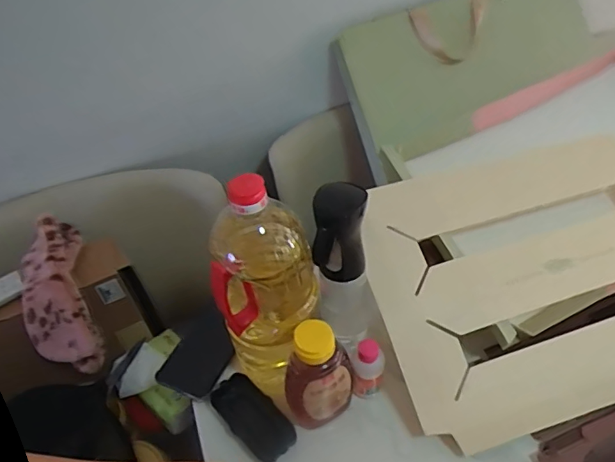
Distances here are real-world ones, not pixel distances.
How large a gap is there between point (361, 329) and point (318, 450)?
0.151m

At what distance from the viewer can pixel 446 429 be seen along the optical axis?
0.523 meters

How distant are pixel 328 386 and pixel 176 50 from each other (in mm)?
419

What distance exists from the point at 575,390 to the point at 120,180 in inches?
27.75

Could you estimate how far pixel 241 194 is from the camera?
0.440 m

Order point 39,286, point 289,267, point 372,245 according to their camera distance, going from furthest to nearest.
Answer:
point 39,286 → point 372,245 → point 289,267

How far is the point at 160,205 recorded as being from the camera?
821mm

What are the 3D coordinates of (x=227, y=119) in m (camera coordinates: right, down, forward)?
(-0.129, -0.178, 0.788)

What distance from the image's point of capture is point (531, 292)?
1.820ft

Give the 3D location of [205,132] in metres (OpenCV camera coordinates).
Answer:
(-0.166, -0.160, 0.801)

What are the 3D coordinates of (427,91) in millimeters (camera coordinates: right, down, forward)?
(189, -220, 774)

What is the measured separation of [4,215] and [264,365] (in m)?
0.491

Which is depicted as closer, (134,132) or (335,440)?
(335,440)

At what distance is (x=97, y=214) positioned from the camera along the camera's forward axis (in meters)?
0.805

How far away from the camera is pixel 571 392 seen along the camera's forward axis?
520mm

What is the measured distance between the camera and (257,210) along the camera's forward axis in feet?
1.479

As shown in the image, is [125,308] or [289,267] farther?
[125,308]

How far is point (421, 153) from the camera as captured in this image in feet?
2.313

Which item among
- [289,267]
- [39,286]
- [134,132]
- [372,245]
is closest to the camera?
[289,267]

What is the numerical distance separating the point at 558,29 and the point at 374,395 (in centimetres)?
67.1

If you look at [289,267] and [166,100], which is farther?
[166,100]

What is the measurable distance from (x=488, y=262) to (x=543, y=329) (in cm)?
9.4

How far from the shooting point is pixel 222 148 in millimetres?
856
